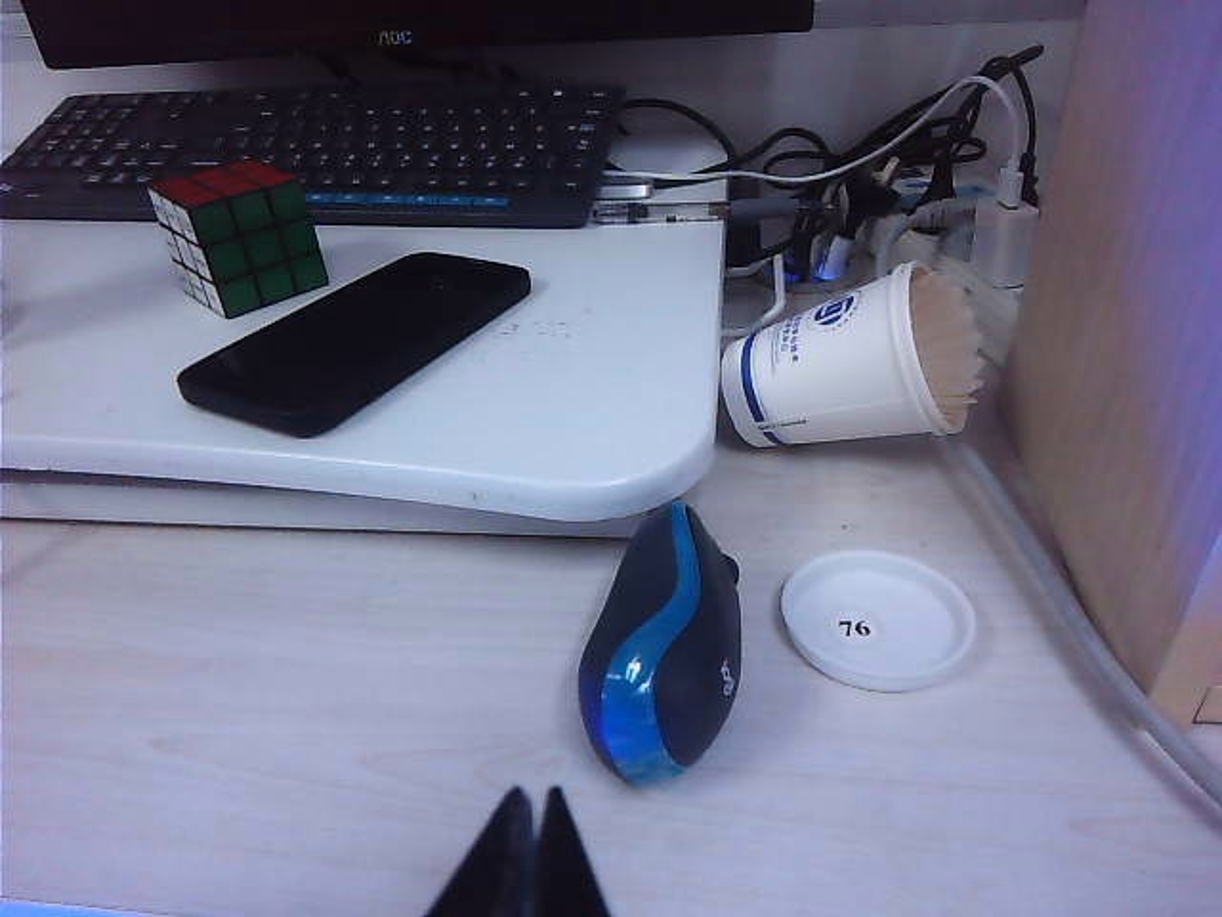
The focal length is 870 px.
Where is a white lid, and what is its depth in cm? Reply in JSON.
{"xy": [879, 618], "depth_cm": 32.7}
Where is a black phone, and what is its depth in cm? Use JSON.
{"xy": [356, 339], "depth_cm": 39.3}
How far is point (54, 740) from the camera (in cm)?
30.2
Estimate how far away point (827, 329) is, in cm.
36.9
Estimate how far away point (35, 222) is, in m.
0.594
